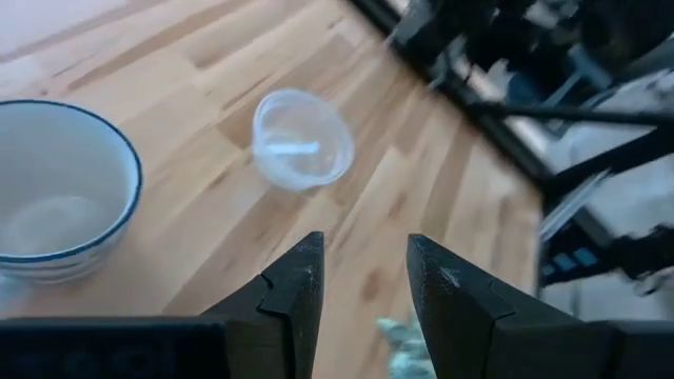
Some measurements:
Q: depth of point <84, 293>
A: 23.9 centimeters
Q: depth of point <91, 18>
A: 32.4 centimeters
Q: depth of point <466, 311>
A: 6.9 centimeters
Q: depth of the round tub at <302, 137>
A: 40.4 centimeters
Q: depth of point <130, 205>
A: 18.1 centimeters
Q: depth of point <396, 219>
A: 43.0 centimeters
